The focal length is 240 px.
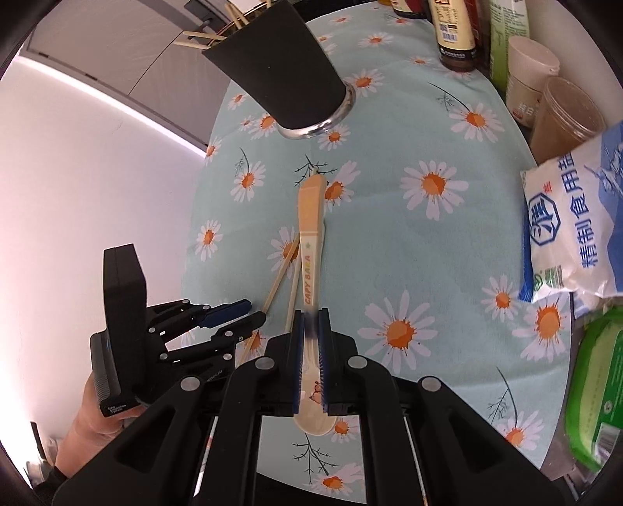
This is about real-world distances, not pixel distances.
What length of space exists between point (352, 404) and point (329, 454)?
182 mm

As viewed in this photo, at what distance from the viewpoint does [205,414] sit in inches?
2.37

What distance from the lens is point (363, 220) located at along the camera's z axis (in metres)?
0.214

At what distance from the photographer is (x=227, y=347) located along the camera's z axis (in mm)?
178

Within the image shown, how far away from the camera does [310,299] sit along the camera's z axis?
0.120 metres

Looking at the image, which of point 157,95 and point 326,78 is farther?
point 157,95

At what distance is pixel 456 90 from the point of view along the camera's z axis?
0.602 ft

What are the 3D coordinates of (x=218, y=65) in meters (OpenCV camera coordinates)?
(-0.093, -0.199, 0.173)

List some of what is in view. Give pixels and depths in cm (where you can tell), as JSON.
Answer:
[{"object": "blue-and-white salt bag", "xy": [572, 233]}, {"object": "black utensil holder", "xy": [288, 78], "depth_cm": 19.2}, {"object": "cartoon spoon", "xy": [309, 233], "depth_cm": 12.5}, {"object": "green packet", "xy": [600, 389]}]

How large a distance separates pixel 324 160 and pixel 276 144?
8.9 centimetres

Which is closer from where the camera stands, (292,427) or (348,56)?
(292,427)

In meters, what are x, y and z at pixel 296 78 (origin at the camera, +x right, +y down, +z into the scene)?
(-0.013, -0.184, 0.193)

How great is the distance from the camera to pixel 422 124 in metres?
0.200

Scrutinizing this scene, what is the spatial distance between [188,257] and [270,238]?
165 millimetres

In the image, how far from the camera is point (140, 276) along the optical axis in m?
0.109

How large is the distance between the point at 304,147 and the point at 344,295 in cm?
18.3

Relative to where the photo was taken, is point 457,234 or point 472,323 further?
point 457,234

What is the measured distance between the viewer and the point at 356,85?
0.835 feet
